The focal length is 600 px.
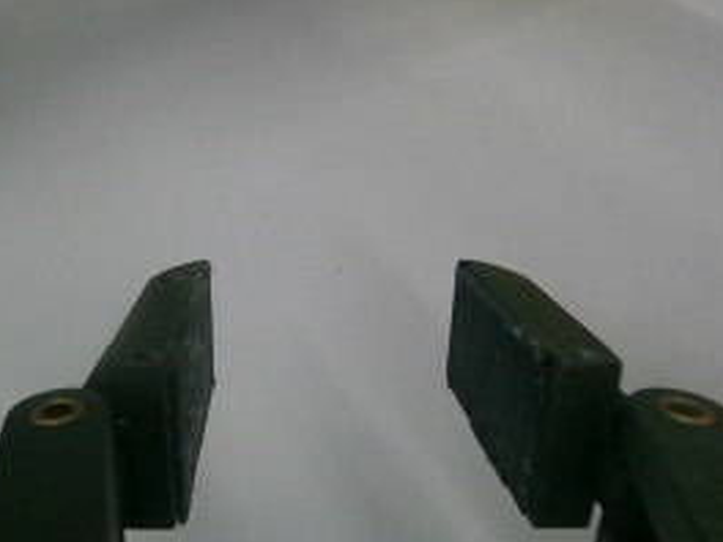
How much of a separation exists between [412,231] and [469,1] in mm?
116

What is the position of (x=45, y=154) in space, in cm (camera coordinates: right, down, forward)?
(-13.3, -4.9, 23.5)

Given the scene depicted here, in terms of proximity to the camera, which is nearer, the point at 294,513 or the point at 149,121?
the point at 294,513

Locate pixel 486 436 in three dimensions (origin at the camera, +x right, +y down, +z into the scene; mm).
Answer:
(19, 25, 93)

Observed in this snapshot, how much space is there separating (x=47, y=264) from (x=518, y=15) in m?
0.21

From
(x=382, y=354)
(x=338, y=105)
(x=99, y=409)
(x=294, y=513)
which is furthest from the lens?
(x=338, y=105)

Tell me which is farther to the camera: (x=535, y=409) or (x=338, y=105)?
(x=338, y=105)

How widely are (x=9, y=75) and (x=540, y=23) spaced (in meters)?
0.24

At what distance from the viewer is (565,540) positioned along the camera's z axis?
0.481 ft

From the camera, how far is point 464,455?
0.16 metres

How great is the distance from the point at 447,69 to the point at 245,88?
81 millimetres

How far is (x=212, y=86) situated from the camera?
0.802ft

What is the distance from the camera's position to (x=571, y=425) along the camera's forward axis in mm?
77

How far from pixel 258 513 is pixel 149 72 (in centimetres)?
19.3

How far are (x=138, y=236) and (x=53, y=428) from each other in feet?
0.51

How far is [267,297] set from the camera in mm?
189

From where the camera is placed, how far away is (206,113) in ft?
0.78

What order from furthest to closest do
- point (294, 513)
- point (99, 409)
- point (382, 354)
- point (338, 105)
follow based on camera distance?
point (338, 105) > point (382, 354) > point (294, 513) > point (99, 409)

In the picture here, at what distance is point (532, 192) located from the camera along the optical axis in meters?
0.20

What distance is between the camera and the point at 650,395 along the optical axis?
7.5cm

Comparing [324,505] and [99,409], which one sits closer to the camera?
[99,409]

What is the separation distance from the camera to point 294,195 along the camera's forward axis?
8.24 inches

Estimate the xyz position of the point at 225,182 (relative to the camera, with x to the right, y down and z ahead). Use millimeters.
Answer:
(-51, -33, 216)
